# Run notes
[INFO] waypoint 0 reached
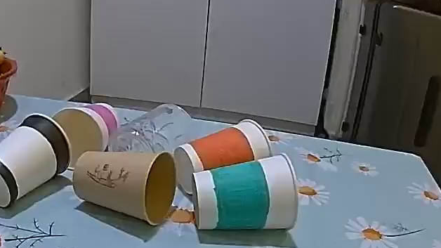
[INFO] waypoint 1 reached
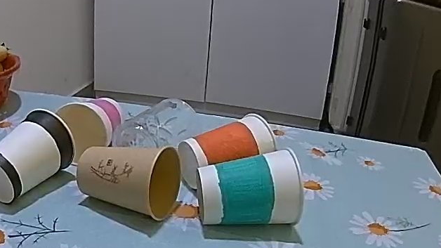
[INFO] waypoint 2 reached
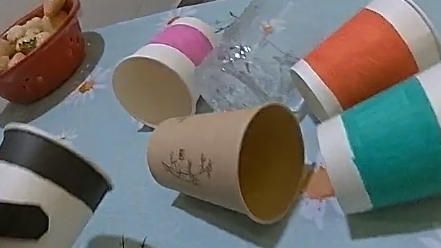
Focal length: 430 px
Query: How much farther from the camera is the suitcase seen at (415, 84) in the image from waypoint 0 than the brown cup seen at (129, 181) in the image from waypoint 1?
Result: 0.694 m
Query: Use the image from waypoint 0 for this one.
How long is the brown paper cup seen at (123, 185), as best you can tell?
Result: 0.103 m
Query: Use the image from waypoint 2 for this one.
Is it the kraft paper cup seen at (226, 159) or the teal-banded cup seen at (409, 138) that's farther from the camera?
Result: the kraft paper cup
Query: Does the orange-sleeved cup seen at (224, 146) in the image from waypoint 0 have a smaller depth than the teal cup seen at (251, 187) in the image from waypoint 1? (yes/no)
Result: no
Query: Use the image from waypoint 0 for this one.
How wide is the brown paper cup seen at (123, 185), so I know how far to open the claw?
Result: 0.060 m
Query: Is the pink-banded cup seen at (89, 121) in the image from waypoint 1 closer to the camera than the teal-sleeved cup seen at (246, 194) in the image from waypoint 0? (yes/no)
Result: no
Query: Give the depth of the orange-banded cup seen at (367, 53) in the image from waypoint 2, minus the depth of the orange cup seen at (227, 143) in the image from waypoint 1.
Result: -0.215 m
